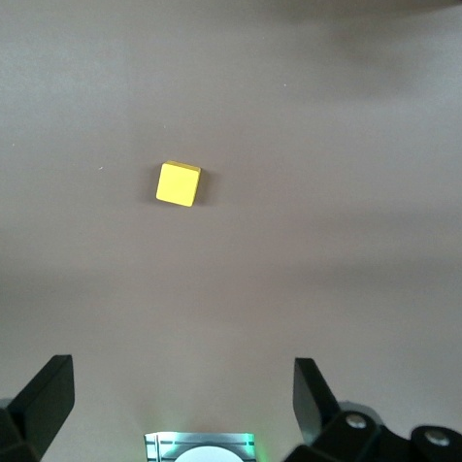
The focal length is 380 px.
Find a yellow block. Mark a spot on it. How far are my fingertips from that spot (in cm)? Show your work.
Where the fingertips would meet: at (187, 367), depth ~ 16.4 cm
Yellow block: at (178, 182), depth ~ 50.8 cm
Forward = object depth - fingertip depth = 50.8 - 16.4 = 34.4 cm
Right of the fingertips ~ -3.5 cm
Down from the fingertips ~ -12.4 cm
Distance = sqrt(forward**2 + right**2 + down**2) = sqrt(34.4**2 + (-3.5)**2 + (-12.4)**2) = 36.7 cm
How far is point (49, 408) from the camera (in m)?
0.128
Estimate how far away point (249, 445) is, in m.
0.679
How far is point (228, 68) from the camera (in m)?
0.508
